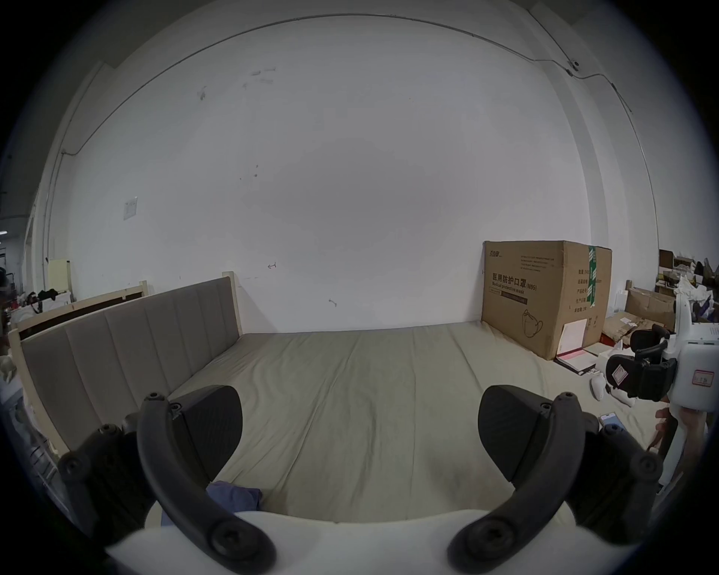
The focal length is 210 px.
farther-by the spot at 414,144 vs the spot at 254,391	41.0cm
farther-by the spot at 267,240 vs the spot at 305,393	48.7cm
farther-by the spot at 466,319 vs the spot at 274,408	69.7cm
